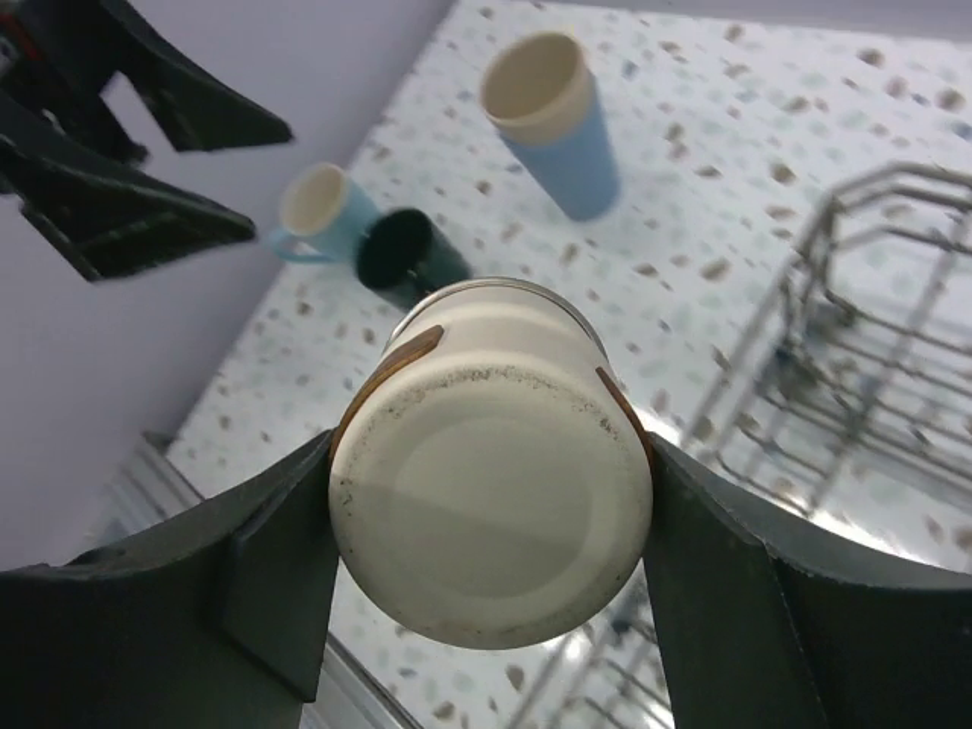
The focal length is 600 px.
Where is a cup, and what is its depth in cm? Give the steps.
Pixel: (538, 91)
Edges: (518, 43), (590, 219)
Span in the image = √((590 - 518)² + (219 - 43)²) = 190 px
Actual span ≈ 16.6 cm
Depth = focal length · actual span / span in the image = 600 · 16.6 / 190 = 52.4 cm
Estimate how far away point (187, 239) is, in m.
0.292
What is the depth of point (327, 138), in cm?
75.8
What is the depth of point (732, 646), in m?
0.086
